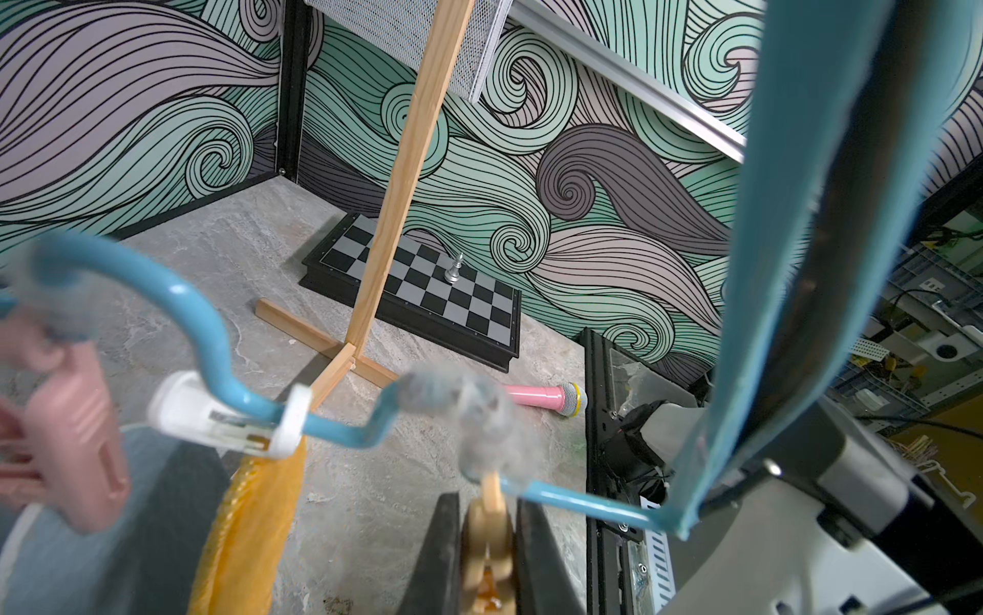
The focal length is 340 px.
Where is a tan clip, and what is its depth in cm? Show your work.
Location: (489, 538)
Opposite edges: (462, 543), (514, 544)
Span in pixels = √((514 − 462)² + (544 − 543)²) = 52 px
Actual span ≈ 1.1 cm
Distance from the camera = focal length × actual span ÷ span in pixels = 340 × 1.1 ÷ 52 = 7.2 cm
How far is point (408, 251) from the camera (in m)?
0.636
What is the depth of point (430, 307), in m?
0.558
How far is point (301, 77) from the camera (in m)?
0.639
